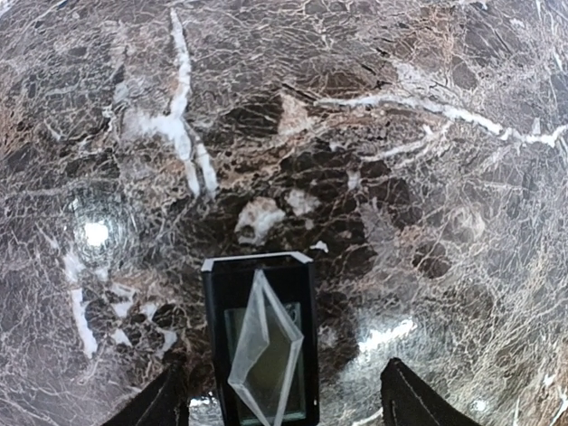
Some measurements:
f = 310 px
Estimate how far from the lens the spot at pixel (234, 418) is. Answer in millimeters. 82 millimeters
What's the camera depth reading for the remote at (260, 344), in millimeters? 83 millimeters
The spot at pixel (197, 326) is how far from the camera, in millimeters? 96 millimeters
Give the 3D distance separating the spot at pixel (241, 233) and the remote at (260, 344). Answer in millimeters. 35 millimeters
